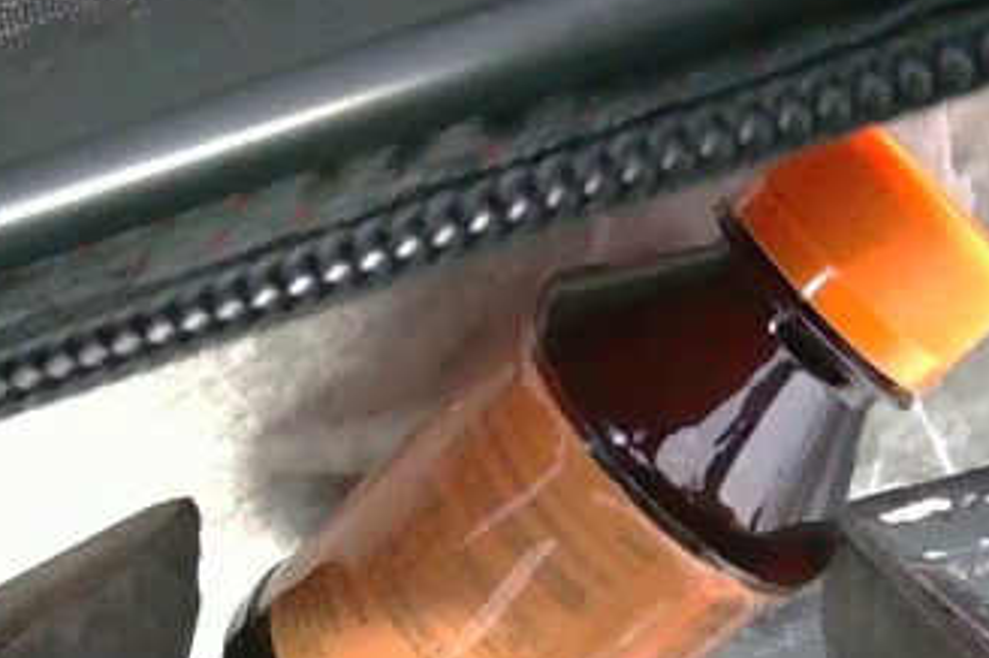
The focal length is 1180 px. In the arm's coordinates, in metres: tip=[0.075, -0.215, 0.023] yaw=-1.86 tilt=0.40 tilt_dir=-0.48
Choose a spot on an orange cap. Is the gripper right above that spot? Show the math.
Orange cap: pixel (894, 264)
Spot straight below the gripper: (509, 534)
Offset right in the image ≈ 0.037 m
Offset up in the image ≈ 0.042 m
Image right, in the arm's axes = (cos(yaw), sin(yaw)) = (cos(-1.86), sin(-1.86)) = (-0.285, -0.958)
Image up, in the arm's axes = (-sin(yaw), cos(yaw)) = (0.958, -0.285)
Move = offset right * image right + offset up * image up = 0.037 * (-0.285, -0.958) + 0.042 * (0.958, -0.285) = (0.030, -0.047) m
New position = tip + move = (0.075, -0.215) + (0.030, -0.047) = (0.105, -0.262) m
Length of the move = sqrt(0.030^2 + (-0.047)^2) = 0.056 m
Lined up (within 0.02 m)? 0.056 >= 0.02, so no
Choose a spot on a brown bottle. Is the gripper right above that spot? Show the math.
Brown bottle: pixel (637, 484)
Spot straight below the gripper: (509, 534)
Offset right in the image ≈ 0.012 m
Offset up in the image ≈ 0.021 m
Image right, in the arm's axes = (cos(yaw), sin(yaw)) = (cos(-1.86), sin(-1.86)) = (-0.285, -0.958)
Image up, in the arm's axes = (-sin(yaw), cos(yaw)) = (0.958, -0.285)
Move = offset right * image right + offset up * image up = 0.012 * (-0.285, -0.958) + 0.021 * (0.958, -0.285) = (0.017, -0.017) m
New position = tip + move = (0.075, -0.215) + (0.017, -0.017) = (0.092, -0.232) m
Length of the move = sqrt(0.017^2 + (-0.017)^2) = 0.024 m
Lined up (within 0.02 m)? 0.024 >= 0.02, so no
